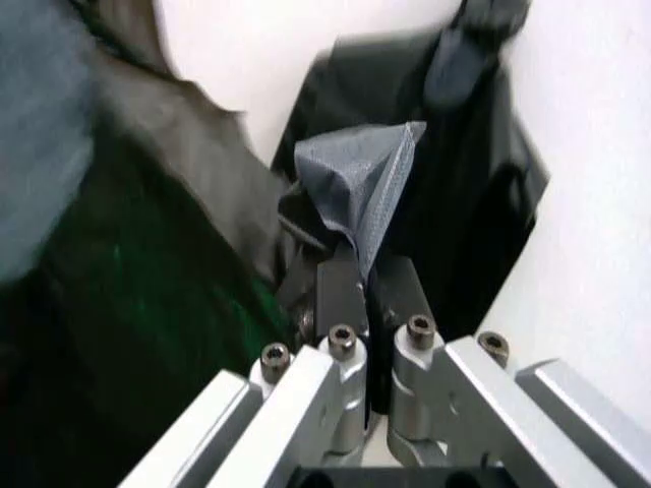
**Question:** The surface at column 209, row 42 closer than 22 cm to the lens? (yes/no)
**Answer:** no

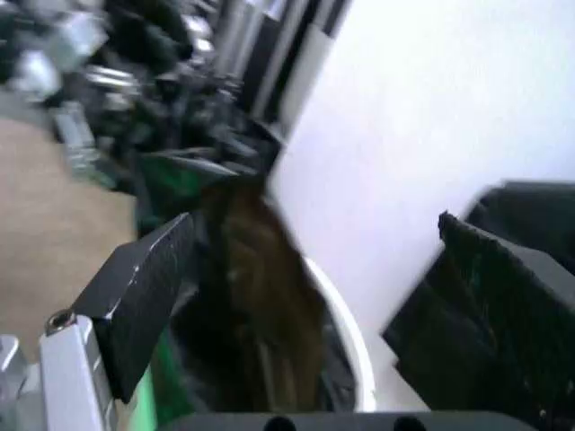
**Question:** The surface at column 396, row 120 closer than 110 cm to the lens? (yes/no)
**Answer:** yes

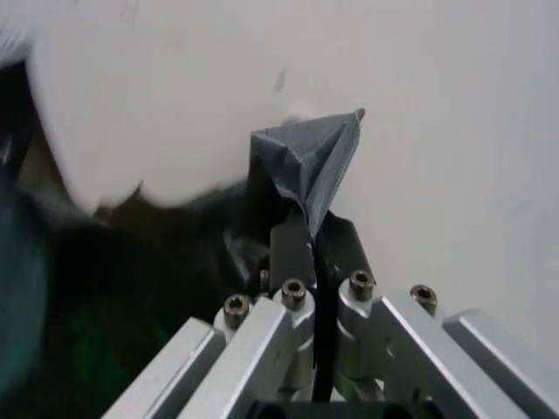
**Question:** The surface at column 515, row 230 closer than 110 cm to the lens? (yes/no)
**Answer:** yes

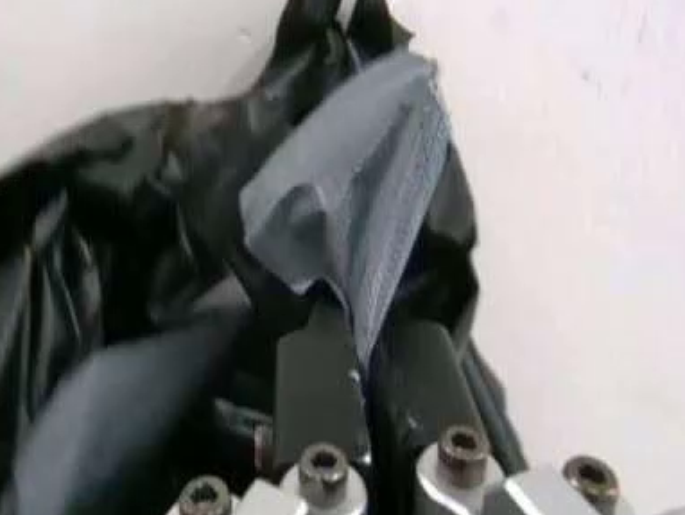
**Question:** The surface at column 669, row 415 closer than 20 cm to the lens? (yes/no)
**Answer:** no

